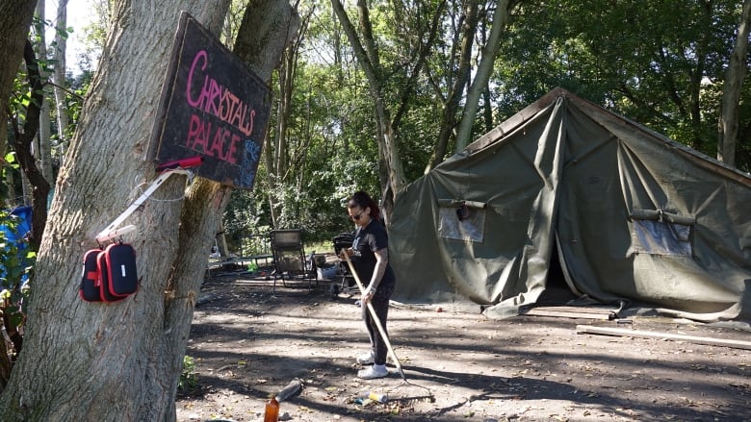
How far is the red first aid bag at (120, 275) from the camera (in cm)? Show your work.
Edge pixels: (118, 242), (118, 301)
Actual size ≈ 27.2 cm
Size in the image = 301 − 242 = 59 px
Focal length ≈ 580 px
Depth = focal length × actual size ÷ size in the image = 580 × 27.2 ÷ 59 = 267.4 cm
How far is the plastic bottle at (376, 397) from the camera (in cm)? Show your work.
Edge pixels: (367, 396), (388, 399)
Actual size ≈ 18.4 cm
Size in the image = √((388 − 367)² + (399 − 396)²) = 21 px
Depth = focal length × actual size ÷ size in the image = 580 × 18.4 ÷ 21 = 508.2 cm
